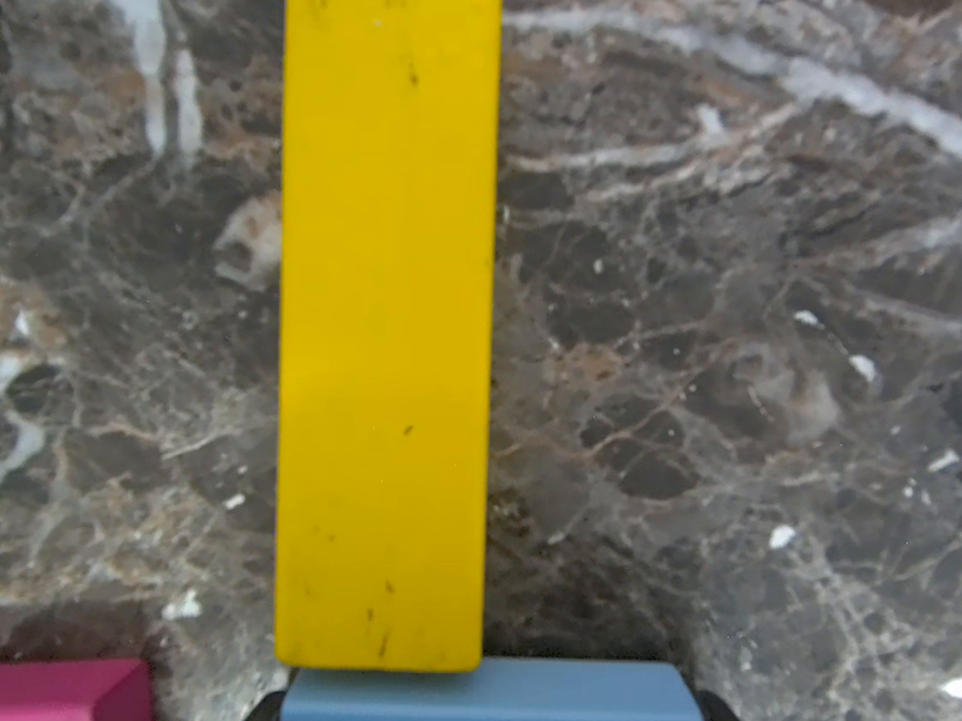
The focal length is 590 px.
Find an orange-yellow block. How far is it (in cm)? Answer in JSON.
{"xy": [392, 40], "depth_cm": 8.0}
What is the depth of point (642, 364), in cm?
9.7
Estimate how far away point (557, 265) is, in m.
0.096
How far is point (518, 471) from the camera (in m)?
0.098
